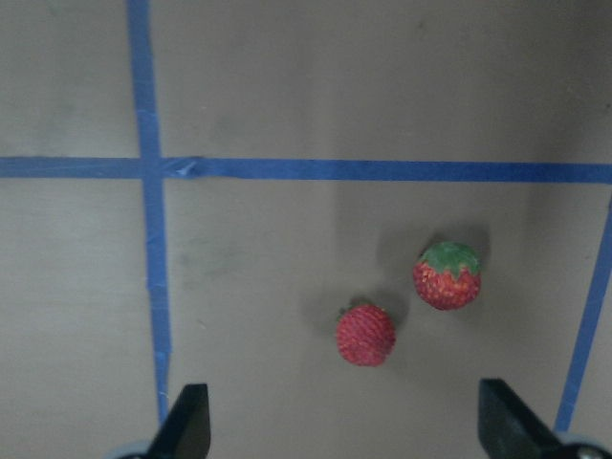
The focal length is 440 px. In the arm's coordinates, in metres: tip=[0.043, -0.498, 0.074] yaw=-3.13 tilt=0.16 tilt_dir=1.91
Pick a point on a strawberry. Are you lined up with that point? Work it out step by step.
Strawberry: pixel (447, 272)
Where the gripper would land: (323, 302)
Gap right in the picture ~ 0.055 m
Gap up in the picture ~ 0.024 m
Picture right, in the arm's axes = (cos(yaw), sin(yaw)) = (cos(-3.13), sin(-3.13)) = (-1.000, -0.012)
Picture up, in the arm's axes = (-sin(yaw), cos(yaw)) = (0.012, -1.000)
Move = gap right * picture right + gap up * picture up = 0.055 * (-1.000, -0.012) + 0.024 * (0.012, -1.000) = (-0.055, -0.025) m
New position = tip + move = (0.043, -0.498) + (-0.055, -0.025) = (-0.012, -0.523) m
Length of the move = sqrt((-0.055)**2 + (-0.025)**2) = 0.060 m
Lined up (within 0.02 m)? 0.060 >= 0.02, so no
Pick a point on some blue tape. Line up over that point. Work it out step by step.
Blue tape: pixel (587, 320)
Where the gripper would land: (323, 302)
Gap right in the picture ~ 0.148 m
Gap up in the picture ~ -0.019 m
Picture right, in the arm's axes = (cos(yaw), sin(yaw)) = (cos(-3.13), sin(-3.13)) = (-1.000, -0.012)
Picture up, in the arm's axes = (-sin(yaw), cos(yaw)) = (0.012, -1.000)
Move = gap right * picture right + gap up * picture up = 0.148 * (-1.000, -0.012) + (-0.019) * (0.012, -1.000) = (-0.148, 0.017) m
New position = tip + move = (0.043, -0.498) + (-0.148, 0.017) = (-0.105, -0.481) m
Length of the move = sqrt((-0.148)**2 + 0.017**2) = 0.149 m
Already lined up (within 0.02 m)? 0.149 >= 0.02, so no
